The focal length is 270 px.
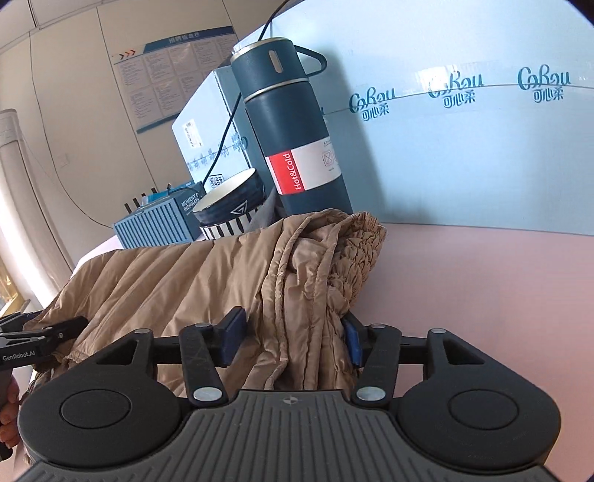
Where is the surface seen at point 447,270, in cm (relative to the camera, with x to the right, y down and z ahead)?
(13.4, 1.9, 20.7)

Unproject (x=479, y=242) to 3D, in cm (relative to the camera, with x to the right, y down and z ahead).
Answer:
(18.2, -0.5, 21.8)

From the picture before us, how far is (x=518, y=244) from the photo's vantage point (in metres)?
0.191

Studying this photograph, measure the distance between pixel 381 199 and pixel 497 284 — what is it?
0.572 feet

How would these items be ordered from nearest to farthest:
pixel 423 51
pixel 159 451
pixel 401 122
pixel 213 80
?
pixel 159 451, pixel 423 51, pixel 401 122, pixel 213 80

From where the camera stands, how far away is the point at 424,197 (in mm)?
269

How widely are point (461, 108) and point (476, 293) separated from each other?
0.527 ft

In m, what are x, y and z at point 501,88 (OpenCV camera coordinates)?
(0.180, -0.135, 0.152)

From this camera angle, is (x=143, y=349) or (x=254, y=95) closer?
(x=143, y=349)

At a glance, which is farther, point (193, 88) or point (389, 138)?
point (193, 88)

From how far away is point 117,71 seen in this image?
160.0 centimetres

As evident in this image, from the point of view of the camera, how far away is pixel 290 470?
3.6cm

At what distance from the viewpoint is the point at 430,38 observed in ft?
0.552

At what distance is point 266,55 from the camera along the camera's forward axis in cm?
20.4

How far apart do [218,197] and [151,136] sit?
78.33 inches

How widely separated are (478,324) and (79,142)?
7.821 ft

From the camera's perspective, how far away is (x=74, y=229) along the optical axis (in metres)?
1.613

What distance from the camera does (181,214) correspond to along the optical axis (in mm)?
507

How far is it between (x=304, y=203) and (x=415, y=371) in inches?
7.24

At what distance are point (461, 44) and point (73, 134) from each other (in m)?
2.353

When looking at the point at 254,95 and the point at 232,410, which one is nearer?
the point at 232,410

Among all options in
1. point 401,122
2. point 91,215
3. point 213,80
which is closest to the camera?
point 401,122

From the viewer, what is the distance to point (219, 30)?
2.015 meters
